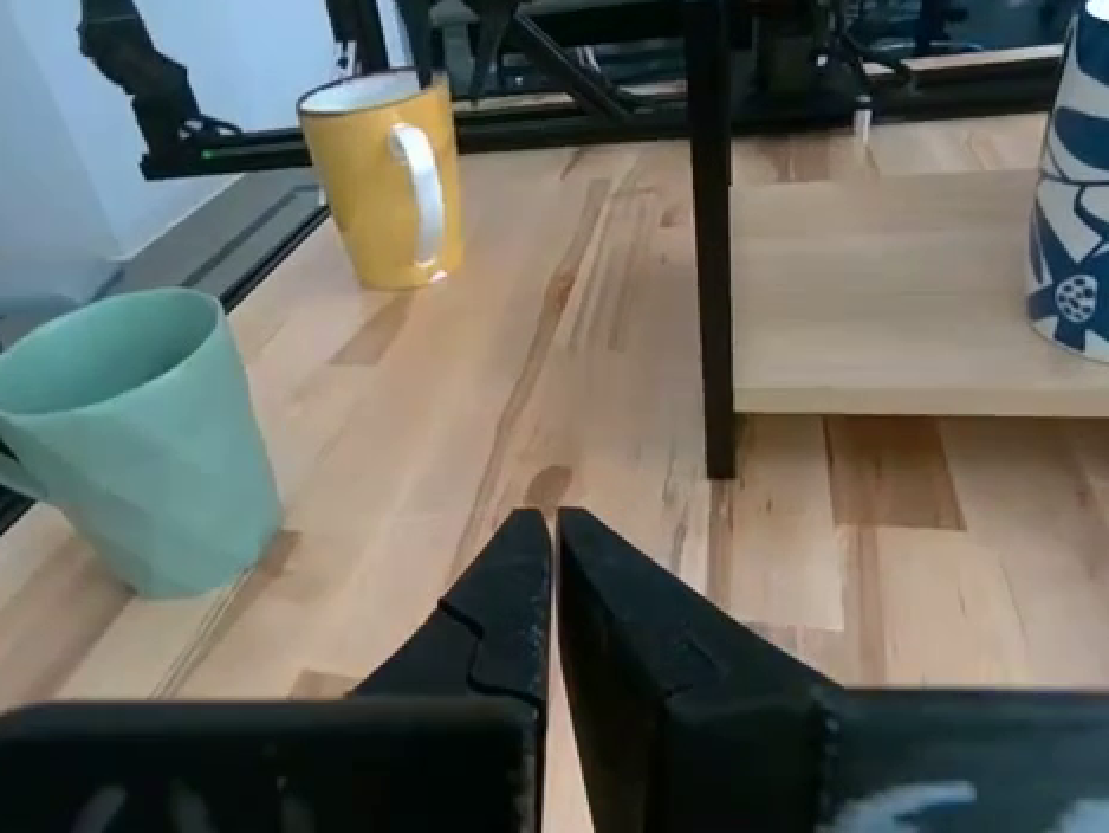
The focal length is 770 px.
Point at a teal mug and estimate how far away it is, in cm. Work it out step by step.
Location: (190, 493)
Opposite edges: (30, 335), (277, 521)
Span in the image = √((277 - 30)² + (521 - 335)²) = 309 px
Real span ≈ 12.0 cm
Depth = focal length · real span / span in the image = 770 · 12.0 / 309 = 29.9 cm
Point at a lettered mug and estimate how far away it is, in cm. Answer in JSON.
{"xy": [379, 124], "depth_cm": 42.5}
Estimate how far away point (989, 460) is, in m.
0.296
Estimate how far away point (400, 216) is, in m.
0.459
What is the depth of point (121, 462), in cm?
25.8
